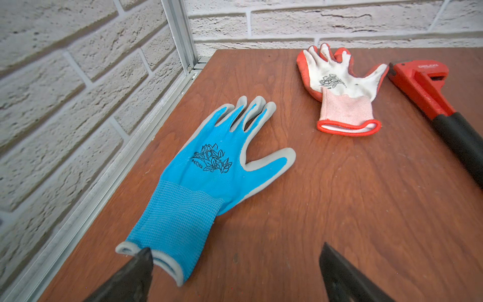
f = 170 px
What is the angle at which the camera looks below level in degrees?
about 49°

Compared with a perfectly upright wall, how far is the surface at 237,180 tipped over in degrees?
about 83°

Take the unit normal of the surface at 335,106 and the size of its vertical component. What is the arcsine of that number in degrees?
about 81°

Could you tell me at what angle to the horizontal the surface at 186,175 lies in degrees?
about 22°

